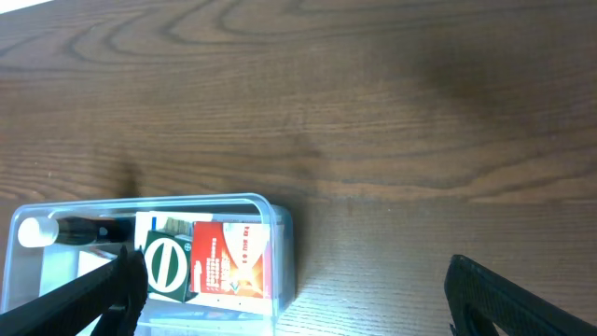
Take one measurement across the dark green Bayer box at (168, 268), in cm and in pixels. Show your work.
Real size ≈ 6.5 cm
Opposite edges: (167, 234), (170, 297)
Size in the image = sqrt((170 - 167)^2 + (297 - 234)^2) = 63 px
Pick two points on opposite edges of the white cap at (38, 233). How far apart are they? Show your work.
Real size ≈ 3.0 cm
Opposite edges: (38, 217), (38, 246)
Size in the image = 246 - 217 = 29 px
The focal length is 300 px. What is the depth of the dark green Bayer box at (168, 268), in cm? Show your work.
Depth = focal length * real size / size in the image = 300 * 6.5 / 63 = 31.0 cm
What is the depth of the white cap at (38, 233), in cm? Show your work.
Depth = focal length * real size / size in the image = 300 * 3.0 / 29 = 31.0 cm
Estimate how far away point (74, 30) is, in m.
0.500
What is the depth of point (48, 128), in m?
0.487
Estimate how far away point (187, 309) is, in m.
0.351
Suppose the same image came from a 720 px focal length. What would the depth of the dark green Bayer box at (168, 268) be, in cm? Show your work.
Depth = focal length * real size / size in the image = 720 * 6.5 / 63 = 74.3 cm
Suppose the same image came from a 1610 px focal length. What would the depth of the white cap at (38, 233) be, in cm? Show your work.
Depth = focal length * real size / size in the image = 1610 * 3.0 / 29 = 166.6 cm
